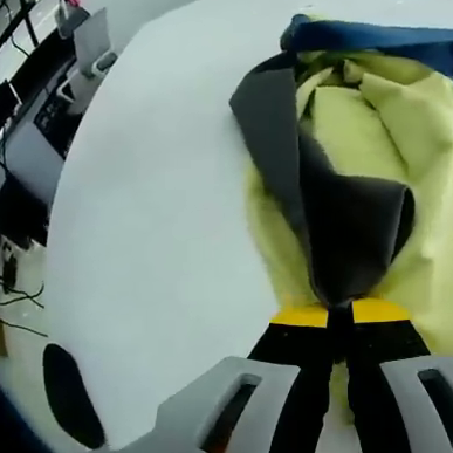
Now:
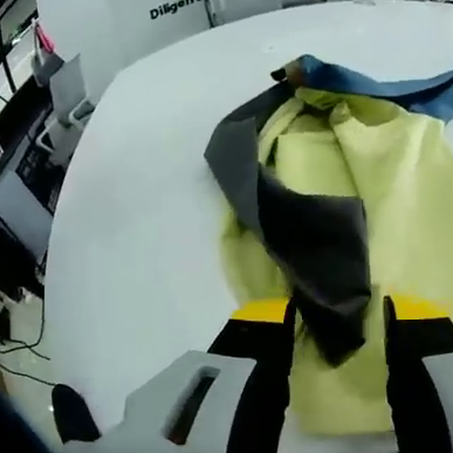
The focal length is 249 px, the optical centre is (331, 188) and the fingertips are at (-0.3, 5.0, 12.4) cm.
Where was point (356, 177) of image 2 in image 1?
[396, 147]
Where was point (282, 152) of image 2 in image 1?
[317, 107]
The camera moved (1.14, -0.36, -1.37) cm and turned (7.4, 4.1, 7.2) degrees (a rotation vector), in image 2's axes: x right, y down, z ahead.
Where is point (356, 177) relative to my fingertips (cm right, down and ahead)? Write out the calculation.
Match in image 1: (396, 147)
Lens distortion: too large to triangulate
Depth by eye ≈ 20.1 cm
Right of the camera = (x - centre x) * depth / focal length = (356 - 331) * 20.1 / 249 = 2.0 cm
Down from the camera = (y - centre y) * depth / focal length = (177 - 188) * 20.1 / 249 = -0.9 cm
Offset = (right, down, depth) - fingertips = (2.0, -0.9, 20.1) - (-0.3, 5.0, 12.4) = (2.3, -5.9, 7.7) cm
Between the fingers? no
